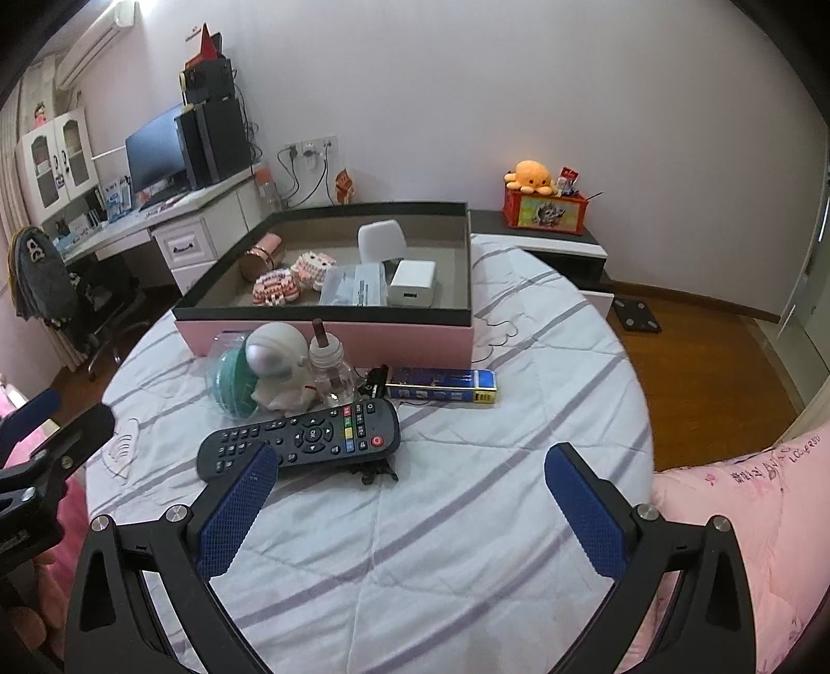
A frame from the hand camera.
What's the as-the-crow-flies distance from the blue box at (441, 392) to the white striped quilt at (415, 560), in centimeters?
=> 11.7 centimeters
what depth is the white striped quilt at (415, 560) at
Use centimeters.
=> 15.0 centimeters
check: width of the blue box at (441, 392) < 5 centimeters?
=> yes
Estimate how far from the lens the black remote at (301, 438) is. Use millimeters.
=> 192 millimeters
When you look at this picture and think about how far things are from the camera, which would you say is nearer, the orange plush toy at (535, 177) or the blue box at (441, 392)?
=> the blue box
